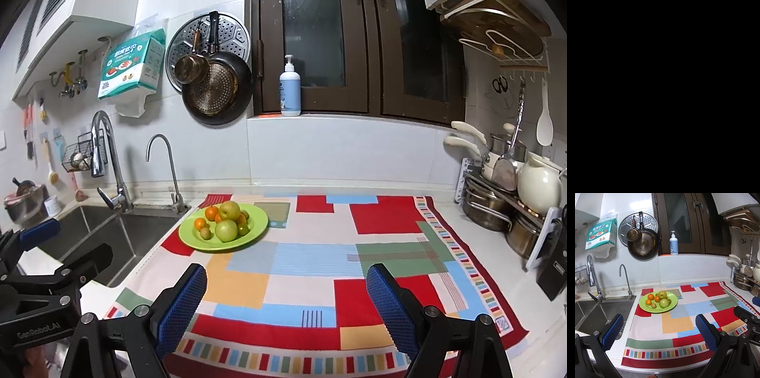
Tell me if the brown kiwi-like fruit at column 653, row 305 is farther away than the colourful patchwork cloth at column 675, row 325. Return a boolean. true
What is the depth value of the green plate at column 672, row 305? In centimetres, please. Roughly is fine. 45 centimeters
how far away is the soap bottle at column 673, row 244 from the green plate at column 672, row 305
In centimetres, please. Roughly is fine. 43 centimeters
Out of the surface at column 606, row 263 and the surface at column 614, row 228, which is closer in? the surface at column 614, row 228
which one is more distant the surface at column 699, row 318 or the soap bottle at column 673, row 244 the soap bottle at column 673, row 244
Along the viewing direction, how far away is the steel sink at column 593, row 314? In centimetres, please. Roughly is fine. 42 centimeters
